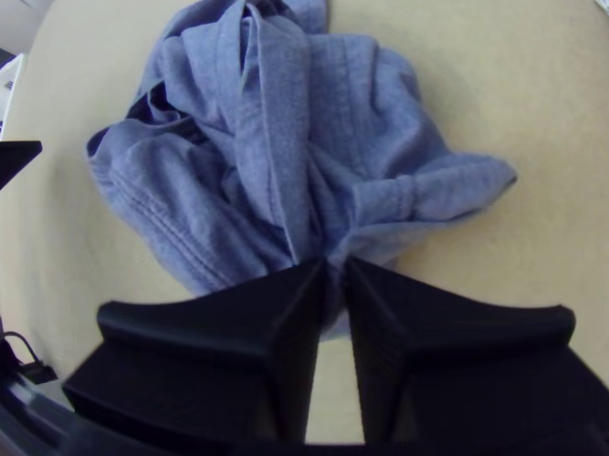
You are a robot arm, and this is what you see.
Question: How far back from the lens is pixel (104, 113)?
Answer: Approx. 274mm

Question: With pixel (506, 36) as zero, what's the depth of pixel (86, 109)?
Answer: Approx. 119mm

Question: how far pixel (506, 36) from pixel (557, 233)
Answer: Approx. 152mm

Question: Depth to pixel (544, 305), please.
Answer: Approx. 165mm

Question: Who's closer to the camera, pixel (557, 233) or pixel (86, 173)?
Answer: Pixel (557, 233)

